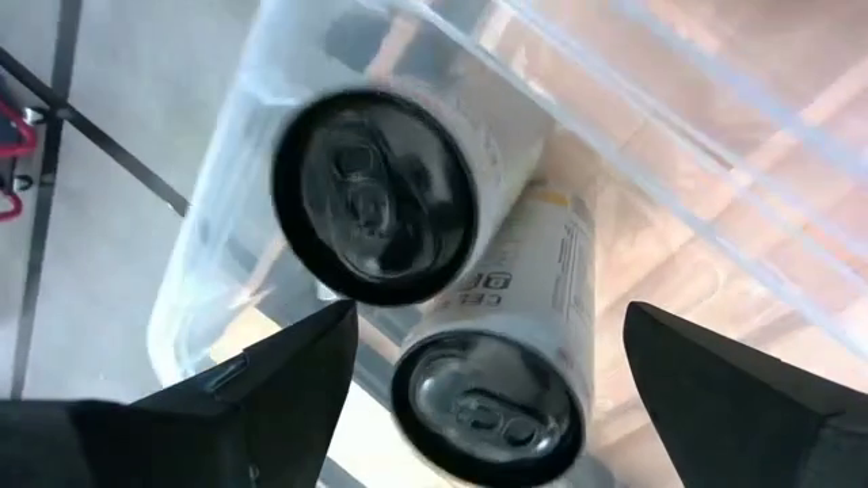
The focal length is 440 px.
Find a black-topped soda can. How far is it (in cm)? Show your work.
Location: (396, 185)
Edge pixels: (284, 131), (484, 247)
Size in pixels = √((484 − 284)² + (247 − 131)²) = 231 px
Physical size ≈ 6.0 cm
Depth = focal length × physical size ÷ size in pixels = 440 × 6.0 ÷ 231 = 11.4 cm
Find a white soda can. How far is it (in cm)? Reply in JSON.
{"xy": [492, 381], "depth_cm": 11.6}
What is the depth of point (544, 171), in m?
0.25
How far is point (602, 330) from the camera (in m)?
0.27
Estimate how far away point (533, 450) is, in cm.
11.8
